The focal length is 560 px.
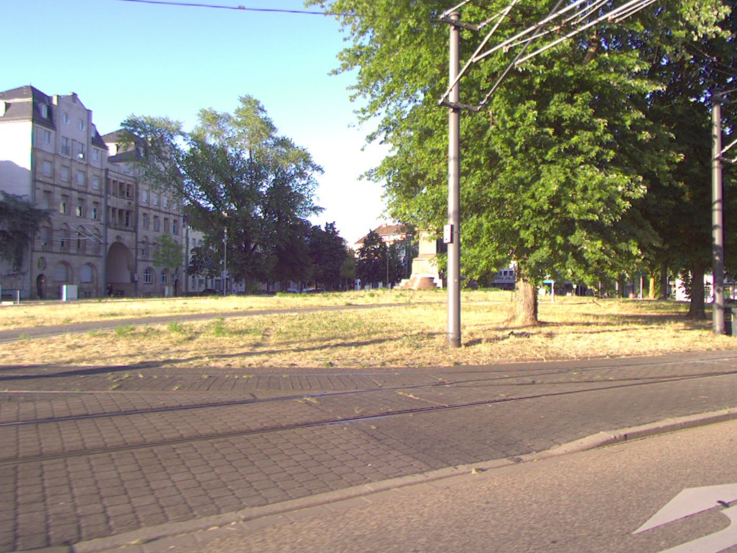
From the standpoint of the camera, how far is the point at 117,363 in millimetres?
9489

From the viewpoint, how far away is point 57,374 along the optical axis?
336 inches

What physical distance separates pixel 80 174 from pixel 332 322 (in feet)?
230

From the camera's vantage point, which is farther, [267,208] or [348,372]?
[267,208]

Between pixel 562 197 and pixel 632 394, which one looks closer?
pixel 632 394

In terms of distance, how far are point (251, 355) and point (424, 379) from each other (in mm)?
3329

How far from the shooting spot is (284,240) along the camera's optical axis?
6864 centimetres

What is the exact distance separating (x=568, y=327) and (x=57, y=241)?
7060 centimetres

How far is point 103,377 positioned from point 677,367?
9692 millimetres

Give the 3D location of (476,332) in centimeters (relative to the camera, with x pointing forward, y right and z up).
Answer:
(1361, 258, -129)

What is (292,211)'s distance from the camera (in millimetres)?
72053

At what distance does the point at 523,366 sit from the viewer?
1061 cm

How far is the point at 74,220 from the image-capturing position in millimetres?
72133

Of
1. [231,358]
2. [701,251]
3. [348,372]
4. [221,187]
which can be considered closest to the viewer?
[348,372]

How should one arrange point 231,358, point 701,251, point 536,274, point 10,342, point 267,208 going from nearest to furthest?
point 231,358
point 10,342
point 536,274
point 701,251
point 267,208

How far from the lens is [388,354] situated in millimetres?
10777

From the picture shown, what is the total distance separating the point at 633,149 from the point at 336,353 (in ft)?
36.8

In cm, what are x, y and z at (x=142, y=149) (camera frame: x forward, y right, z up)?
(5884, -2398, 1293)

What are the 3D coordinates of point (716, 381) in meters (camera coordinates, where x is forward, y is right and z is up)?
(9.01, 5.44, -1.58)

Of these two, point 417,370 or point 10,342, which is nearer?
point 417,370

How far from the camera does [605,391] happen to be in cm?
782

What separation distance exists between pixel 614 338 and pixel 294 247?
56.0 metres

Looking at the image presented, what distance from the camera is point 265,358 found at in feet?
33.0
